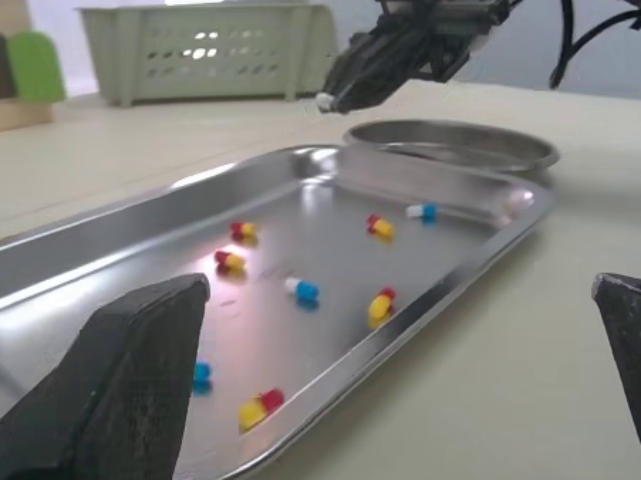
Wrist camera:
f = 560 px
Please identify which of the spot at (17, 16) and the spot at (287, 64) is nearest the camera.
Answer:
The spot at (17, 16)
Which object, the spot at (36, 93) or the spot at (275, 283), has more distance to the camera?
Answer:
The spot at (36, 93)
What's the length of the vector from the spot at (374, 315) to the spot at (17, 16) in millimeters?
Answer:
Approximately 534 mm
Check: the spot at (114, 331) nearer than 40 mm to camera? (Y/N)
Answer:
N
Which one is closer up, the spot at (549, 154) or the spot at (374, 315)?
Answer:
The spot at (374, 315)
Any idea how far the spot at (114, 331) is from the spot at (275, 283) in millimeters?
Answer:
Approximately 212 mm
